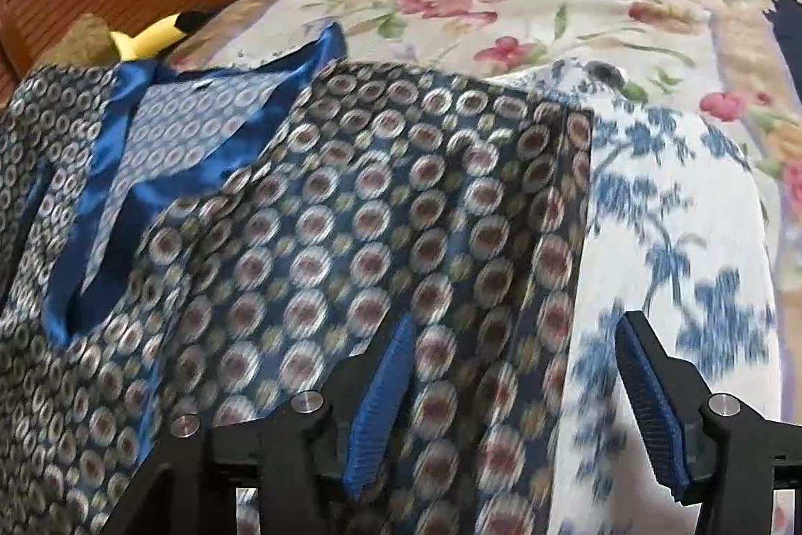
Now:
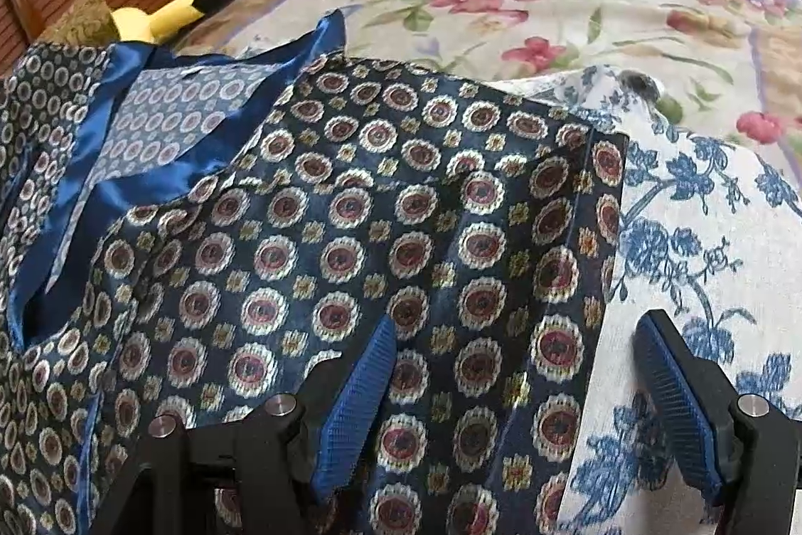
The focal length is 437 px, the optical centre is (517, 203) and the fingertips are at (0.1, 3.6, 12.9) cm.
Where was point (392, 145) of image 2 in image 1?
[401, 131]
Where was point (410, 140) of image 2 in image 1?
[415, 126]
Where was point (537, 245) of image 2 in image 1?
[528, 193]
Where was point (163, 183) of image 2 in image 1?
[195, 180]
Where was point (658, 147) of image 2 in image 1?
[617, 118]
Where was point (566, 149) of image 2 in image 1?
[544, 120]
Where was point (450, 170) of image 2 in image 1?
[451, 145]
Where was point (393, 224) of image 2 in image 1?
[411, 187]
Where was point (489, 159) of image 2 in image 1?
[482, 135]
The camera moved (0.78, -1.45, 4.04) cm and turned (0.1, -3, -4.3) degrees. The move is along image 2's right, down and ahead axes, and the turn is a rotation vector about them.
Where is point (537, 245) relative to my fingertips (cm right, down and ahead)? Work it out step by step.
Match in image 1: (528, 193)
Lens distortion: small
With the camera's turn undone = (528, 193) rotated by (-0.1, 3, 4.3) degrees = (552, 195)
Disparity in y = 195 - 245 = -50 px
Pixels from centre = 195 - 203 = -8 px
Depth = (focal length * move down - pixels from centre * move ahead) / disparity = (437 * (-1.45) - (-8) * 4.04) / (-50) = (-633.65 - (-32.32)) / (-50) = -601.33 / (-50) = 12.0 cm
Right of the camera = (x - centre x) * depth / focal length = (537 - 517) * 12.0 / 437 = 0.5 cm
Down from the camera = (y - centre y) * depth / focal length = (245 - 203) * 12.0 / 437 = 1.2 cm
From the fingertips = (right, down, depth) - fingertips = (0.5, 1.2, 12.0) - (0.1, 3.6, 12.9) = (0.4, -2.4, -0.9) cm
Is that point where the fingertips would close? no
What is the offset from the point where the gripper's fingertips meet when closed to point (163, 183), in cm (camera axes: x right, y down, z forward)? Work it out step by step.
Match in image 1: (195, 180)
Lens distortion: too large to triangulate
Estimated depth: about 14.2 cm
Right of the camera: about -15.3 cm
Down from the camera: about -0.9 cm
From the fingertips = (right, down, depth) - fingertips = (-15.3, -0.9, 14.2) - (0.1, 3.6, 12.9) = (-15.4, -4.5, 1.3) cm
Is that point where the fingertips would close? no
